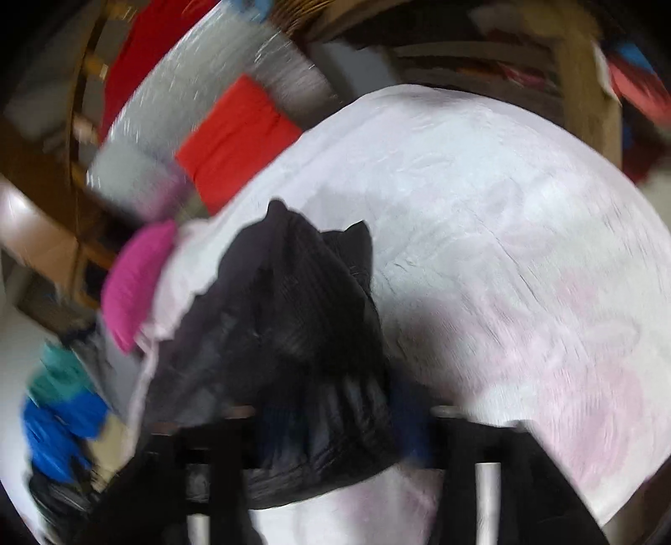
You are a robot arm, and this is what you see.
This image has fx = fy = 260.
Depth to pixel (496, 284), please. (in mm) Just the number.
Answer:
157
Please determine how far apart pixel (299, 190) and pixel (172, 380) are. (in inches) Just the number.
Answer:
13.3
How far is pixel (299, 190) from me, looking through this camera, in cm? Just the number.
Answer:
39.3
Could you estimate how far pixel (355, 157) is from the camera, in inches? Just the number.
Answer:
13.3
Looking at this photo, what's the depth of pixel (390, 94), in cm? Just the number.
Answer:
40.4
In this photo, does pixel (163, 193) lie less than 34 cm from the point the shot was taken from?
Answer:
no
